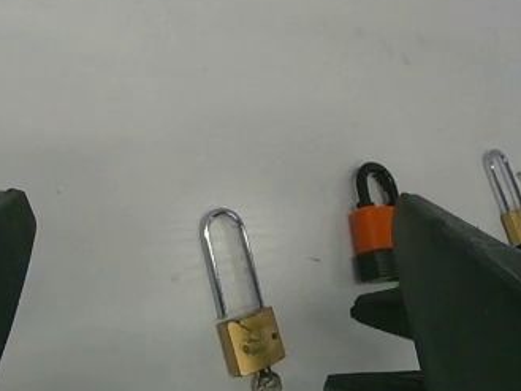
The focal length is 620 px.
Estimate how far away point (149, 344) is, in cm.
28.1
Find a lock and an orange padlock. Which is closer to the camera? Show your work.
Lock: pixel (247, 334), depth ≈ 29.8 cm
Orange padlock: pixel (371, 222), depth ≈ 36.0 cm
Depths: 29.8 < 36.0
Closer: lock
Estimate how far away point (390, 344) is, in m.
0.361
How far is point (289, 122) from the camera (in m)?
0.369
